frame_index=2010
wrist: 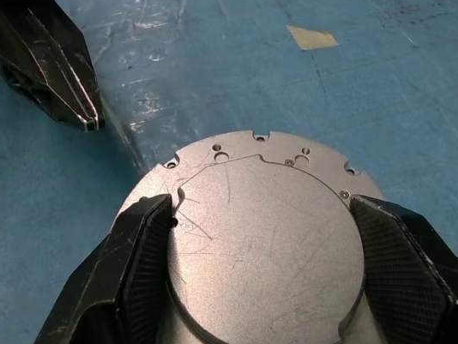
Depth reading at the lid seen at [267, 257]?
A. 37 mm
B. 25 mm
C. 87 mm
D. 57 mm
C
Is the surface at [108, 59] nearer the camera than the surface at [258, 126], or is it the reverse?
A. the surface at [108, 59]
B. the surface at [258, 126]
B
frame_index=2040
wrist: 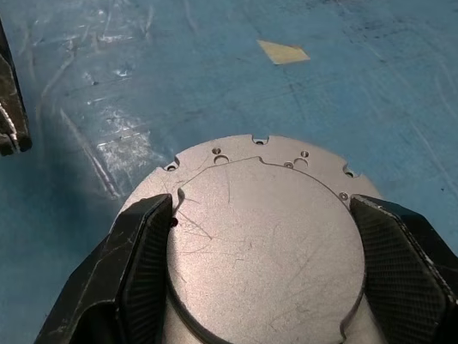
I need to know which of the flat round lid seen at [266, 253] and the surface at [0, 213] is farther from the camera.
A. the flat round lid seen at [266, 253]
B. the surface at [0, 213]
B
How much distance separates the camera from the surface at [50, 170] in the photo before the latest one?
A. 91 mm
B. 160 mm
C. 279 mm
B
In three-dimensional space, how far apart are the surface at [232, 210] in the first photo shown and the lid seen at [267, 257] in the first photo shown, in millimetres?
17 mm
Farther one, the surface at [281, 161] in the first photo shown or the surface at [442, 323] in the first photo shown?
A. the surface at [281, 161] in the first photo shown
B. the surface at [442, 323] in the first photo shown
A
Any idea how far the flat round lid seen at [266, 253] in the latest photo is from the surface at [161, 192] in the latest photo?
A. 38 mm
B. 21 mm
A
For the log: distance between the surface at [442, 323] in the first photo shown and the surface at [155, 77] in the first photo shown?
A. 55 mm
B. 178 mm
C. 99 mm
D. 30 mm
B
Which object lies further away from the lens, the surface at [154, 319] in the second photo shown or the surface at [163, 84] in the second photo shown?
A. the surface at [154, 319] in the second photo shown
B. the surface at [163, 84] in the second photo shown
B
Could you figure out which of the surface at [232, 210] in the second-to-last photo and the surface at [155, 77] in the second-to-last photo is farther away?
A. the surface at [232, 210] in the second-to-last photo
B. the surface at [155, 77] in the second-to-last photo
B
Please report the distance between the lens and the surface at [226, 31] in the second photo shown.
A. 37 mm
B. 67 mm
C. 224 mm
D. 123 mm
C
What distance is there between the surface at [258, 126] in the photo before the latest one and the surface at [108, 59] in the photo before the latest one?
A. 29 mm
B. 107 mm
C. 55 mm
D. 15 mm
B
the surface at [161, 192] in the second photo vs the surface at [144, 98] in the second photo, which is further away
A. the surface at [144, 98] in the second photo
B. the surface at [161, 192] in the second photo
A
